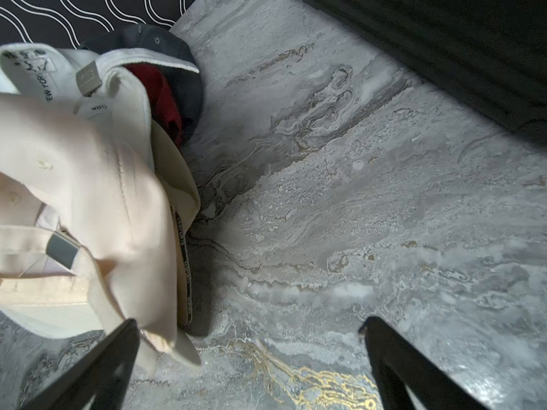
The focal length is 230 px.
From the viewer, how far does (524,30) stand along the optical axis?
126 millimetres

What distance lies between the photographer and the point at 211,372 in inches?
9.84

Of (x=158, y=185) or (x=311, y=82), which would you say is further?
(x=311, y=82)

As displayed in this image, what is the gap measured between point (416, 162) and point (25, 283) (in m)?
0.367

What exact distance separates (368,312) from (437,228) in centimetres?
9.1

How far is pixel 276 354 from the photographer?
0.233m

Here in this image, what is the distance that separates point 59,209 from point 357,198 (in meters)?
0.247

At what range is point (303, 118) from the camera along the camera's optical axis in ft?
0.884

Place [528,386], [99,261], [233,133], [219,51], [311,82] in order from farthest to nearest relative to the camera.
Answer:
[219,51], [233,133], [311,82], [528,386], [99,261]

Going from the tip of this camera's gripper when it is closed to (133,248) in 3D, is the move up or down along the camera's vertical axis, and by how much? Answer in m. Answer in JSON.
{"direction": "up", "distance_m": 0.021}

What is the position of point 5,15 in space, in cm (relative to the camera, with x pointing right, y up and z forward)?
(-39.6, 26.2, 30.1)

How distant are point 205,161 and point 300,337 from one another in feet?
0.737

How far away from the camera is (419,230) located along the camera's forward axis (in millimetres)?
216

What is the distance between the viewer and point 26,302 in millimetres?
192

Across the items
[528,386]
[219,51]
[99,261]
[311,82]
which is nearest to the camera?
[99,261]

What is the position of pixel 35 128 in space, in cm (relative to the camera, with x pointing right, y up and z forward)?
(-14.1, 4.2, 12.4)

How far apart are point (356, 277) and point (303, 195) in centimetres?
9.1

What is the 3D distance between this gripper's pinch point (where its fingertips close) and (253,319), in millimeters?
164

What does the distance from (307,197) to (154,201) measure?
0.154m

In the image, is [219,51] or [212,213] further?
[219,51]

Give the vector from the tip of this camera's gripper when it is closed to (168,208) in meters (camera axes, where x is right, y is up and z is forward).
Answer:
(-0.068, 0.047, 0.063)

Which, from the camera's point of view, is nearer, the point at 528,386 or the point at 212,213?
the point at 528,386

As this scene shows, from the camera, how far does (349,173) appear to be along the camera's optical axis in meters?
0.243

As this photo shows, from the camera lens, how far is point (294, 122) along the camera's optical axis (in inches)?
10.69

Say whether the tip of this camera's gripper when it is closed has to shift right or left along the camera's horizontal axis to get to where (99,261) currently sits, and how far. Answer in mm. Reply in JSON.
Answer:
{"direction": "left", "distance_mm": 113}

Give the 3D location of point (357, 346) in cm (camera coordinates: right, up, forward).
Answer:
(7.4, -11.7, 21.4)

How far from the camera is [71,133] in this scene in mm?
132
